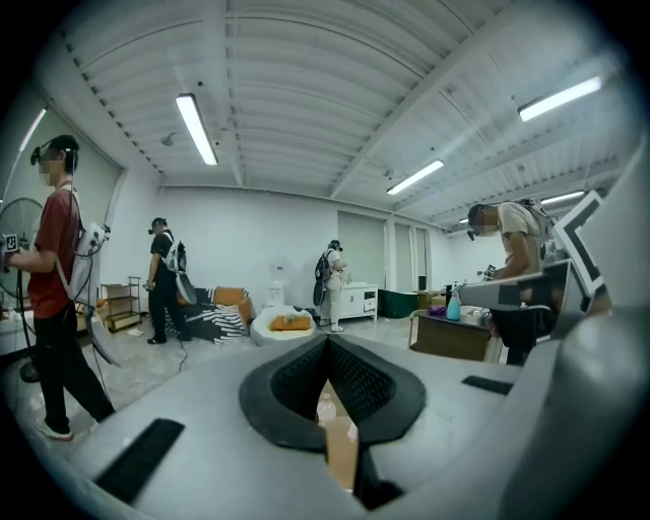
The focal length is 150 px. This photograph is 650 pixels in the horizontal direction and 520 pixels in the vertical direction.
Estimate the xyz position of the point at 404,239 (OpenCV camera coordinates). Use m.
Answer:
(2.300, -0.614, 4.185)

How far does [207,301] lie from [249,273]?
35.83 inches

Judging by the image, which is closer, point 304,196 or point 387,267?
point 304,196

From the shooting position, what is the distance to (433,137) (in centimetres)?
150.4

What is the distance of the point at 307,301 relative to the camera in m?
2.97

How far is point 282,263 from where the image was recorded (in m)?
2.65

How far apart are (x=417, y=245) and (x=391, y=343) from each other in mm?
3524

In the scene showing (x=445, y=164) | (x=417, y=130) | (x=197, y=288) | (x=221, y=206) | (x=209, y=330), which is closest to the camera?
(x=417, y=130)

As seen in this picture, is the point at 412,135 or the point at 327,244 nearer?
the point at 412,135

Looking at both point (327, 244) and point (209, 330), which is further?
point (327, 244)

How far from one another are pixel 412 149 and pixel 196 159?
350.8cm

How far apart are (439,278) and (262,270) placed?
17.083 ft

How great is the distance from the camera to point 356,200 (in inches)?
133.87

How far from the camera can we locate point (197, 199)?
2.40m

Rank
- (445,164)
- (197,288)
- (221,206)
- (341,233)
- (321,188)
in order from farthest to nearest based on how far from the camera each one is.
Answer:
(341,233) → (321,188) → (221,206) → (197,288) → (445,164)

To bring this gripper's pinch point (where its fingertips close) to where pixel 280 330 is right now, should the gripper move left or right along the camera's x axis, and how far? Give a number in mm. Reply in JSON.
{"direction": "left", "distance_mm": 603}

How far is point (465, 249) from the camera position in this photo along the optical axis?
14.031ft

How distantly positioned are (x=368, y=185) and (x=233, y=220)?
9.119 ft

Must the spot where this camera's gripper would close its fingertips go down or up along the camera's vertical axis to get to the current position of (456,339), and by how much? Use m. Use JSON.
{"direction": "down", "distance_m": 0.388}

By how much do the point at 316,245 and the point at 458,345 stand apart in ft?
9.24

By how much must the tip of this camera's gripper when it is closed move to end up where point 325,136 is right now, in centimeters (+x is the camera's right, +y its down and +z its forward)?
(-1.4, -173.2, 164.6)

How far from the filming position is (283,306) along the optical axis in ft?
7.93

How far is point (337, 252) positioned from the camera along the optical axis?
105.20 inches

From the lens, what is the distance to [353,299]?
2850 millimetres

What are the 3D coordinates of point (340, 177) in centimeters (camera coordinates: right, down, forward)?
(27.5, -154.8, 265.3)

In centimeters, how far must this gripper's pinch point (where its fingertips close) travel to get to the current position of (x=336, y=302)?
252.7

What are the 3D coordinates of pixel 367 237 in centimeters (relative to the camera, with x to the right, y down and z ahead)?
(102.4, -57.3, 372.7)
